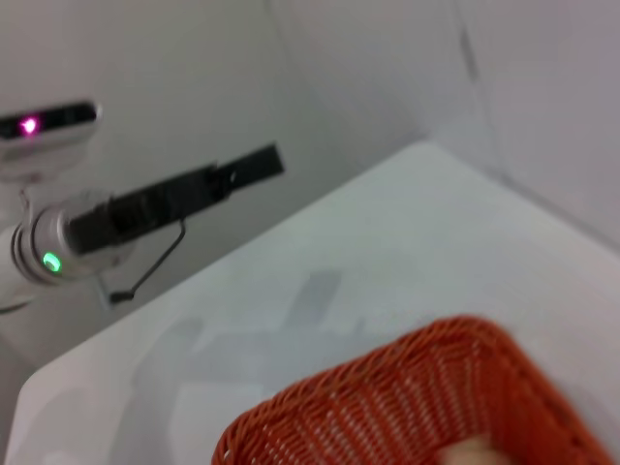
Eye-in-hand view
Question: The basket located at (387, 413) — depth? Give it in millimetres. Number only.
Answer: 415

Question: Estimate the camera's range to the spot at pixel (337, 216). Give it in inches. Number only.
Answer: 28.7

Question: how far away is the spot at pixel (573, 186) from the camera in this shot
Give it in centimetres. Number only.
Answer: 50.1

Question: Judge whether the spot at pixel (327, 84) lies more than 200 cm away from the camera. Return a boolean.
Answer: false

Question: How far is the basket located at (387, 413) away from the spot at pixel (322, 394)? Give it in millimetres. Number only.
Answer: 53

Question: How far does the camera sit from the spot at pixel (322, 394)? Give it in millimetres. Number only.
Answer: 397

